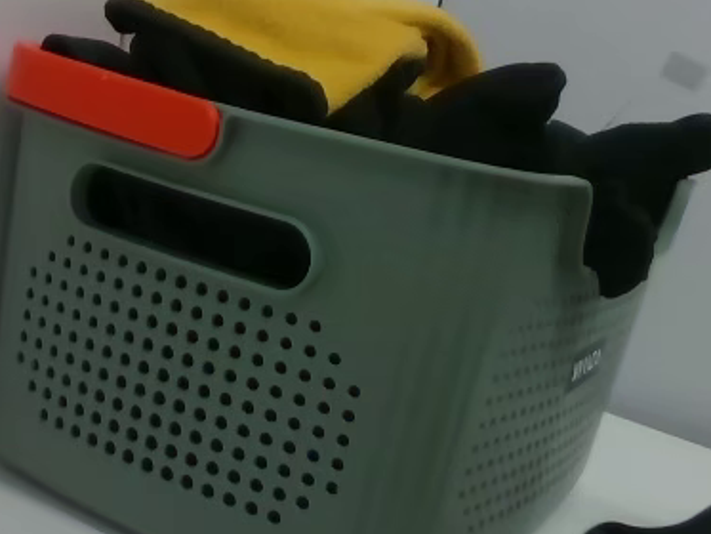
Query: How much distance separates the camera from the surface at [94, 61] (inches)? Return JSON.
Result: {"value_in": 19.3}
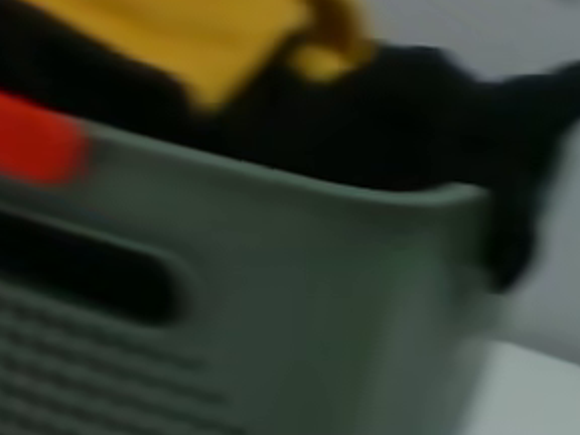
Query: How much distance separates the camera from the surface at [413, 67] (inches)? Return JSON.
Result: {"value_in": 18.3}
